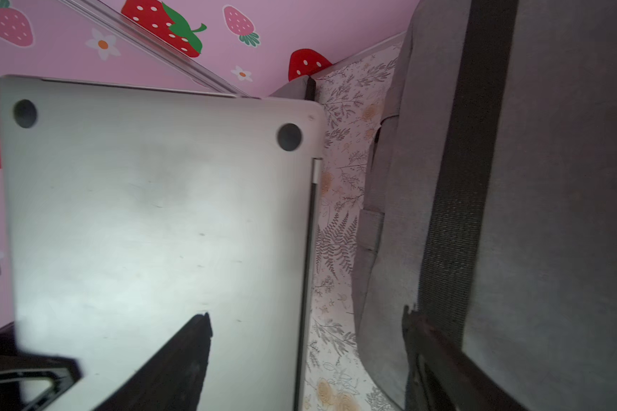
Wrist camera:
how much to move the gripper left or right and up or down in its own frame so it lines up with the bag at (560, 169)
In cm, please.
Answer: Move 15.8 cm to the right and 3.4 cm up.
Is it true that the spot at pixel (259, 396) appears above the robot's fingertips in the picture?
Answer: No.
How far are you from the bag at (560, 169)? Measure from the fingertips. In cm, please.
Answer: About 18.0 cm straight-line.
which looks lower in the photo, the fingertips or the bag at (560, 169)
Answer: In the photo, the fingertips appear lower than the bag at (560, 169).
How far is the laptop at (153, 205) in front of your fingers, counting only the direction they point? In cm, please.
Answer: The laptop at (153, 205) is 6.7 cm ahead.
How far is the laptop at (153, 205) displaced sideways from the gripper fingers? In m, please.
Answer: That's 0.096 m to the left.
